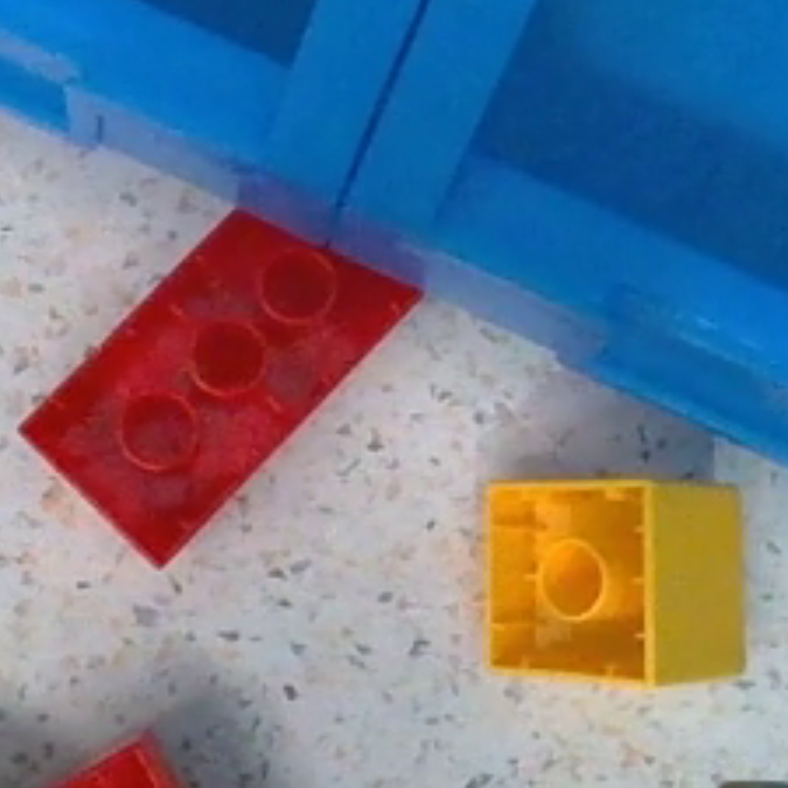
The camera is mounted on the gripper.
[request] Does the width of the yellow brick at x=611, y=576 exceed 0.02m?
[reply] yes
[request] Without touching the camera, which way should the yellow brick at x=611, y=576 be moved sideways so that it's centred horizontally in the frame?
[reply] left
